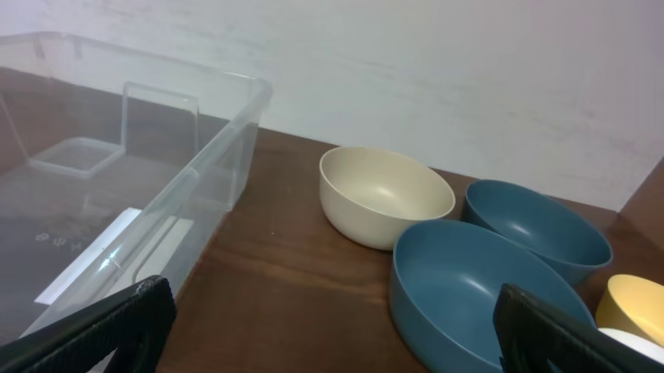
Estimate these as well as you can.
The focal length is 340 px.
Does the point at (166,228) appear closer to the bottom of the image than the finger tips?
No.
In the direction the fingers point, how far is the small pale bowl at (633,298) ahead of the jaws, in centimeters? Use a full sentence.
Ignoring sideways offset, the small pale bowl at (633,298) is ahead of the fingertips along the tool axis by 20.3 centimeters.
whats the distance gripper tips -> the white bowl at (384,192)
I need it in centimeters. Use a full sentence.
The white bowl at (384,192) sits 40.2 centimeters from the gripper's fingertips.
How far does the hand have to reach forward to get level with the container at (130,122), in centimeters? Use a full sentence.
Along the gripper's pointing direction, the container at (130,122) lies ahead of the fingertips by 33.5 centimeters.
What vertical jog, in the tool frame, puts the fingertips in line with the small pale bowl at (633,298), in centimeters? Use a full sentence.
The up/down move of the end effector in its own frame that lines it up with the small pale bowl at (633,298) is 18.6 centimeters down.
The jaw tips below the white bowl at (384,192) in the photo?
Yes.
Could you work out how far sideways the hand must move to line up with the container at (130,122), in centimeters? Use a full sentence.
To line the gripper up with the container at (130,122), it needs to move 24.9 centimeters to the left.
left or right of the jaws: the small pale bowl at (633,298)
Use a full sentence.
The side of the gripper that the small pale bowl at (633,298) is on is the right.
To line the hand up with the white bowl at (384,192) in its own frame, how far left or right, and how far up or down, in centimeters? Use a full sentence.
Aligning the claw with the white bowl at (384,192) in gripper coordinates takes 7.7 centimeters to the right and 14.0 centimeters down.
